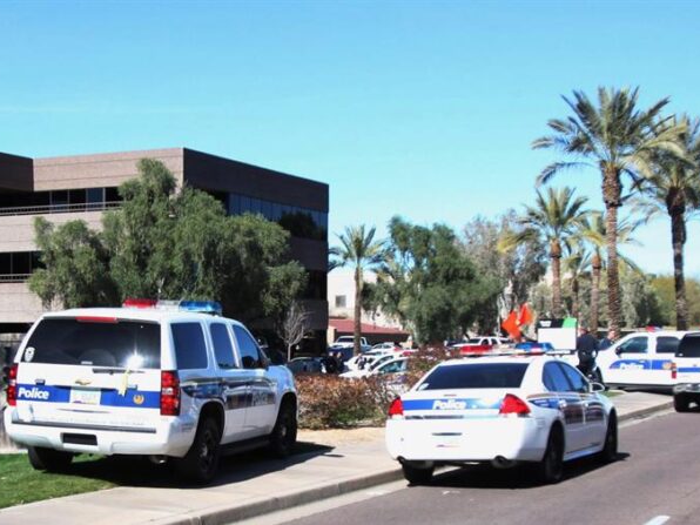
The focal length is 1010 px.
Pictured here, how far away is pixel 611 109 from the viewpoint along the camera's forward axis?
1480 inches

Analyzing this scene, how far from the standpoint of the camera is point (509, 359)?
12.9m

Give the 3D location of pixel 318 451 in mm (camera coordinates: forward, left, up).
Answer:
(14837, 459, -2782)

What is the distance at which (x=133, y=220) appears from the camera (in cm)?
4113

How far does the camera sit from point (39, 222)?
140ft

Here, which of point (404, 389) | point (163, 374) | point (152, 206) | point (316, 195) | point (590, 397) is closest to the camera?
point (163, 374)

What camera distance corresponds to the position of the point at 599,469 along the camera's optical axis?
13831 mm

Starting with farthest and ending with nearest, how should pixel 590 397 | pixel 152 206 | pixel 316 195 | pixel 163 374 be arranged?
pixel 316 195 > pixel 152 206 > pixel 590 397 > pixel 163 374

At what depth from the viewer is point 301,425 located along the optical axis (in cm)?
1790

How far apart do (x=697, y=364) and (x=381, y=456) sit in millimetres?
11230

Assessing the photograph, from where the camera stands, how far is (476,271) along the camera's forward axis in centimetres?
6468

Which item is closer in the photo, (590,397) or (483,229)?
(590,397)

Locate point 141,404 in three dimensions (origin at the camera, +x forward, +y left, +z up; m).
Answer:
(10.67, 2.22, -1.51)

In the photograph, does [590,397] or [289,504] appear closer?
[289,504]

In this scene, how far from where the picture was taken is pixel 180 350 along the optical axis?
36.6ft

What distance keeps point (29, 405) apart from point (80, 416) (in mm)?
674

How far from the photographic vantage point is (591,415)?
13725 mm

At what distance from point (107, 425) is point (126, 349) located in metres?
0.84

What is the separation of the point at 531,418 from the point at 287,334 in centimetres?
4197

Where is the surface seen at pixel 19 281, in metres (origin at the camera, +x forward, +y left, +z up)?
(50.26, 16.63, -0.95)

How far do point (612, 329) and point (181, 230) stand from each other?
1765cm

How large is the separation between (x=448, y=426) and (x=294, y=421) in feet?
10.5

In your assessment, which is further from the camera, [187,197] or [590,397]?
[187,197]
